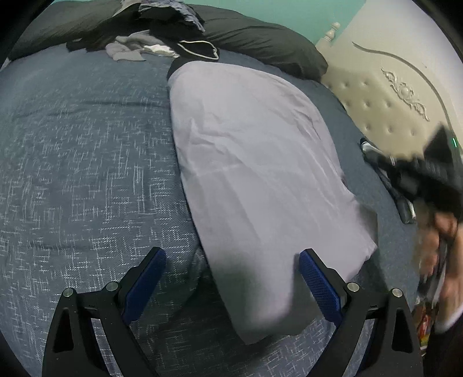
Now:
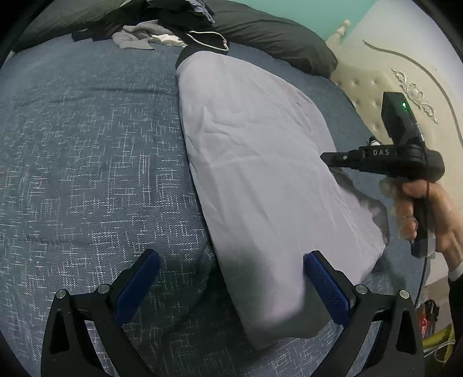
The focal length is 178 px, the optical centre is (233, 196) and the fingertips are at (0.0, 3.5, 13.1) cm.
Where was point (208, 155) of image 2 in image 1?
[195, 166]
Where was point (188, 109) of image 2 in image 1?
[178, 122]
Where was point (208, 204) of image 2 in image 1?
[197, 211]
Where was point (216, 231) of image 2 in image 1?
[205, 235]
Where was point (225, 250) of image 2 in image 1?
[214, 252]
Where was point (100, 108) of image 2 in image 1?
[96, 122]
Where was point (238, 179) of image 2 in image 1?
[222, 187]
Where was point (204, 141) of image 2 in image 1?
[191, 152]
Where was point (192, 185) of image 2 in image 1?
[183, 193]
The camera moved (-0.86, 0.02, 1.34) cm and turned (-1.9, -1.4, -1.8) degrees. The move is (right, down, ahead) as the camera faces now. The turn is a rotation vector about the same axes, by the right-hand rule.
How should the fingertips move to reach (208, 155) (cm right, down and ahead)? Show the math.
Match in image 1: (195, 166)
Lens distortion: small
Corrected for the turn = (195, 166) rotated by (1.9, 1.4, 1.8) degrees = (200, 159)
Shift in x = 200 - 208 = -8 px, too small to triangulate
Estimated depth: about 14.2 cm
Right of the camera = (x - centre x) * depth / focal length = (208 - 233) * 14.2 / 178 = -2.0 cm
Down from the camera = (y - centre y) * depth / focal length = (155 - 196) * 14.2 / 178 = -3.3 cm
From the fingertips = (right, down, depth) - fingertips = (-2.0, -3.3, 14.2) - (0.0, 3.5, 13.1) = (-2.0, -6.8, 1.1) cm
Would closing now pinch that exact spot? no
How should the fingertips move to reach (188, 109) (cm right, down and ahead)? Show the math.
Match in image 1: (178, 122)
Lens distortion: too large to triangulate
Estimated depth: about 16.6 cm
Right of the camera: about -4.7 cm
Down from the camera: about -9.1 cm
From the fingertips = (right, down, depth) - fingertips = (-4.7, -9.1, 16.6) - (0.0, 3.5, 13.1) = (-4.7, -12.6, 3.5) cm
Would closing now pinch that exact spot? no
